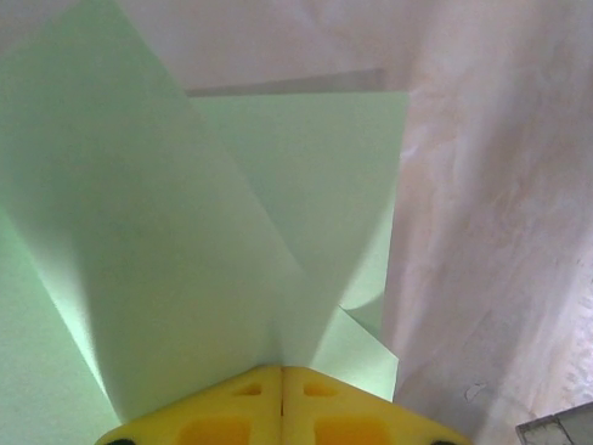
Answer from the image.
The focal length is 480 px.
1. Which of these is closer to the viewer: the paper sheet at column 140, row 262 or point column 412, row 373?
paper sheet at column 140, row 262
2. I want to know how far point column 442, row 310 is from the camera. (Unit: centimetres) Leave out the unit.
13.7
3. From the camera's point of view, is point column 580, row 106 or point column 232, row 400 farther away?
point column 580, row 106
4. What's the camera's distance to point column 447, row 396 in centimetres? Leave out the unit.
15.4
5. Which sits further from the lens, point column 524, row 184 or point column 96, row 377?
point column 524, row 184
